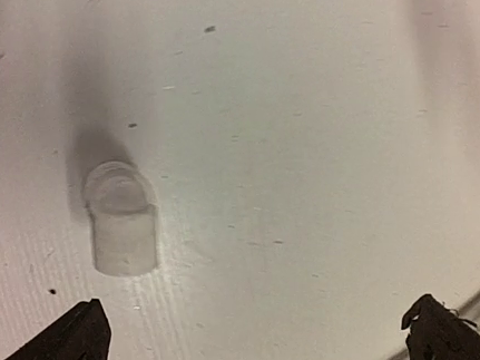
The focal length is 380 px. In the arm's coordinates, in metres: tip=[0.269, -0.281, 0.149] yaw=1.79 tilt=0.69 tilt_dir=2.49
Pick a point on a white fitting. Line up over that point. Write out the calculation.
White fitting: pixel (117, 192)
Where the gripper would land: (135, 214)
Gap right in the image ~ -0.014 m
Gap up in the image ~ 0.019 m
Image right, in the arm's axes = (cos(yaw), sin(yaw)) = (cos(1.79), sin(1.79)) = (-0.217, 0.976)
Image up, in the arm's axes = (-sin(yaw), cos(yaw)) = (-0.976, -0.217)
Move = gap right * image right + gap up * image up = -0.014 * (-0.217, 0.976) + 0.019 * (-0.976, -0.217) = (-0.016, -0.018) m
Target = tip + move = (0.269, -0.281) + (-0.016, -0.018) = (0.253, -0.299) m
Length of the move = sqrt((-0.016)**2 + (-0.018)**2) = 0.024 m
Lined up before the move (within 0.02 m)? 0.024 >= 0.02, so no
